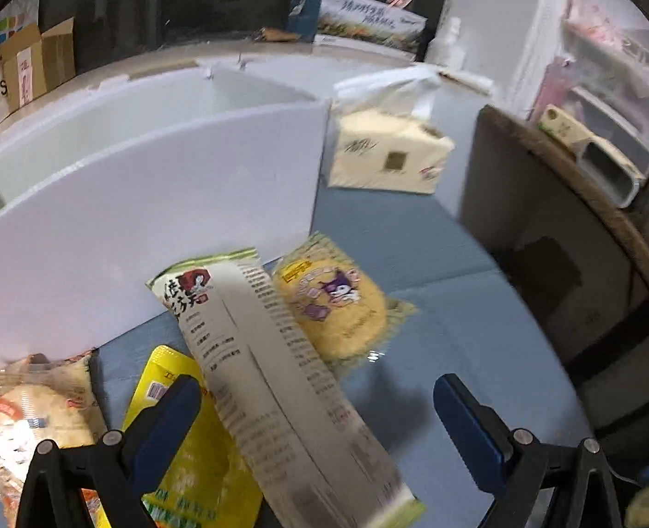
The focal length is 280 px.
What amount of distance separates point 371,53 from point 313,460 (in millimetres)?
732

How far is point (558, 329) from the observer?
2.814ft

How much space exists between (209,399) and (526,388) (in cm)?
22.9

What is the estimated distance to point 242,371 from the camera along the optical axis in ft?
0.355

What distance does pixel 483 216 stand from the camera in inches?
30.07

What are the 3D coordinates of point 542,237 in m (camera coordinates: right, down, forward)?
(0.903, -0.136, 0.919)

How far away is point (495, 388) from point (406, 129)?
9.86 inches

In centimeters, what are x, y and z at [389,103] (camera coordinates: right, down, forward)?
(6.8, -17.1, 26.1)

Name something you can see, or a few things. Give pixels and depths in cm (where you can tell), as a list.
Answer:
- round yellow Kuromi snack (339, 307): 17.2 cm
- orange-and-white bag (34, 418)
- yellow packet (186, 460): 10.0 cm
- white divided box (140, 196): 11.0 cm
- long green-edged snack packet (279, 390): 10.7 cm
- tissue box (385, 155): 27.0 cm

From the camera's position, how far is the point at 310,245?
0.695 feet

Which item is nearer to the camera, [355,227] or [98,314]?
[98,314]

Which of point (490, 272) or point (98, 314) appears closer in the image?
point (98, 314)

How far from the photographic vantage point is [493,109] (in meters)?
0.432

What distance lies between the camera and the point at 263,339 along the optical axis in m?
0.120

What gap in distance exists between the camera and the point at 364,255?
0.233 m

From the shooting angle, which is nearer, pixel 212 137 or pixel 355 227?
pixel 212 137

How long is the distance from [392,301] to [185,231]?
0.139 metres

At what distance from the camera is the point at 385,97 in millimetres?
250
